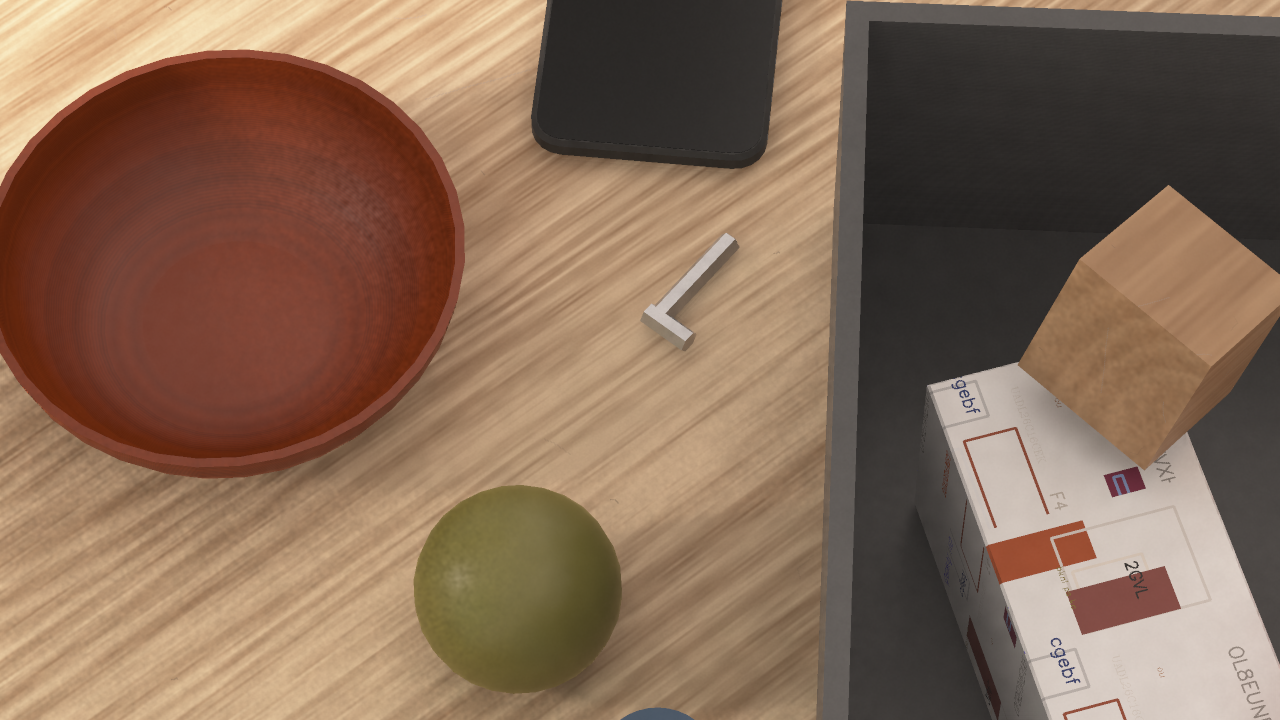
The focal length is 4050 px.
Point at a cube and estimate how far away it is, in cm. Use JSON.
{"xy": [1154, 326], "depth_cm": 113.8}
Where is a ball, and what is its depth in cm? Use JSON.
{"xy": [517, 589], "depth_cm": 118.7}
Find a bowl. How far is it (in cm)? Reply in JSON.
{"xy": [226, 262], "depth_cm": 130.6}
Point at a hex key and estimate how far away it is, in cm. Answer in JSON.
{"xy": [686, 291], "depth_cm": 129.7}
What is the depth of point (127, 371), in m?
1.286
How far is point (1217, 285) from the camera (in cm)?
115.4
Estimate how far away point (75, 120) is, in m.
1.287
